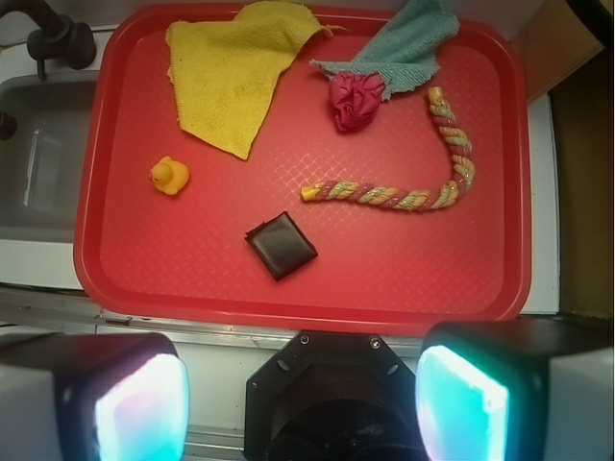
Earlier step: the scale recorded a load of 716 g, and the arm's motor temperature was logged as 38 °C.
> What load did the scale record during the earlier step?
The scale recorded a load of 716 g.
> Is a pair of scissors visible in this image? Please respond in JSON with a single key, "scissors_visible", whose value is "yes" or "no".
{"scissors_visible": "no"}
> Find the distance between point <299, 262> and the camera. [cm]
27.3 cm
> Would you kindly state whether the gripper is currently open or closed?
The gripper is open.
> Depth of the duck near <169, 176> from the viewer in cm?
27.7 cm
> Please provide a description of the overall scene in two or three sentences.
A red tray holds a yellow cloth, a teal cloth, a crumpled dark pink item, a multicoloured twisted rope, a small yellow duck and a dark square object. A grey sink basin with a dark tap is visible to the left of the tray. Two gripper fingers with bright, glowing inner surfaces appear along the lower edge of the view.
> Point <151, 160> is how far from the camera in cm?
30.4 cm
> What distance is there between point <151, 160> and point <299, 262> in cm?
17.5 cm
